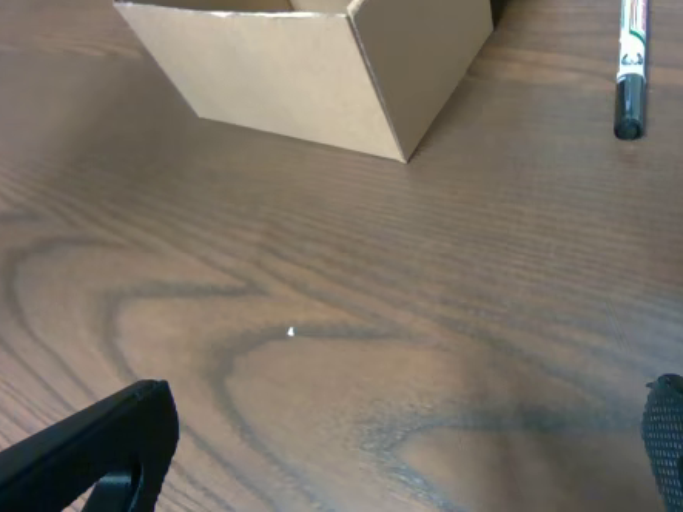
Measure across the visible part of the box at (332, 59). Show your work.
True size ≈ 21.2 cm
Opposite edges: (156, 59), (472, 59)
Size in the image = 472 - 156 = 316 px
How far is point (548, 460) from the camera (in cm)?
18.6
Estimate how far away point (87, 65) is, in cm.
50.4
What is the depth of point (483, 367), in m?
0.213
